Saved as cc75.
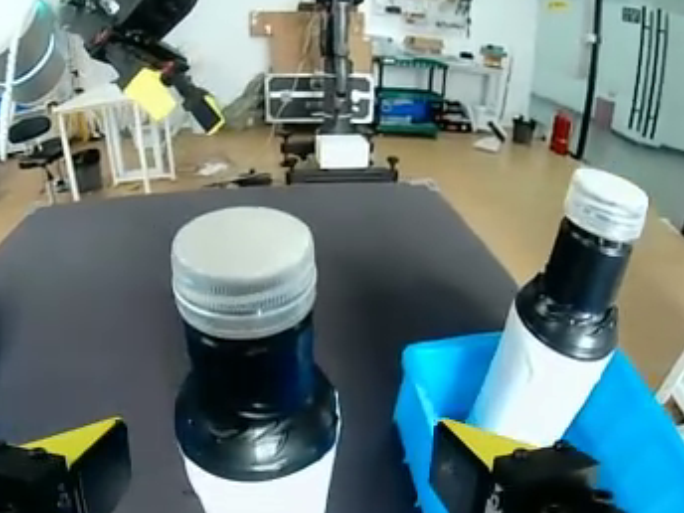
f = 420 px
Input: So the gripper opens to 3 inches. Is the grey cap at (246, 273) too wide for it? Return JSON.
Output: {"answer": false}
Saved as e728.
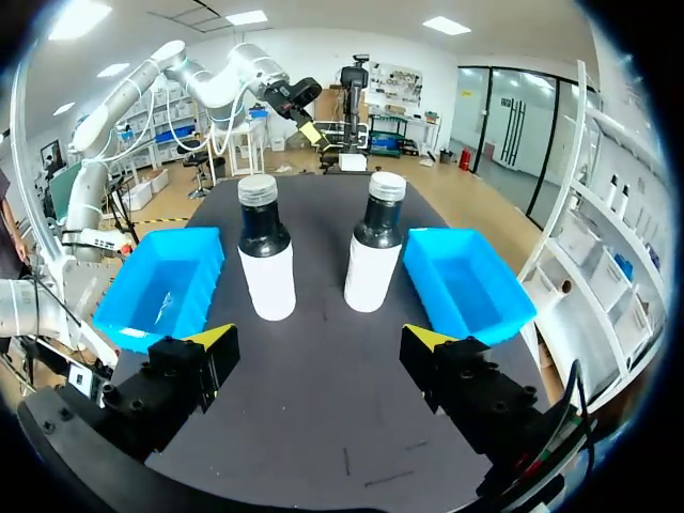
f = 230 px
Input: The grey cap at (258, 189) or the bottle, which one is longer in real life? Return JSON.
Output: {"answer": "bottle"}
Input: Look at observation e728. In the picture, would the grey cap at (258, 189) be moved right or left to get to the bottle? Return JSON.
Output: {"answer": "right"}
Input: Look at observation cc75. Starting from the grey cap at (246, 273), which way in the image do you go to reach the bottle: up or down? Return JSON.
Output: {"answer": "down"}
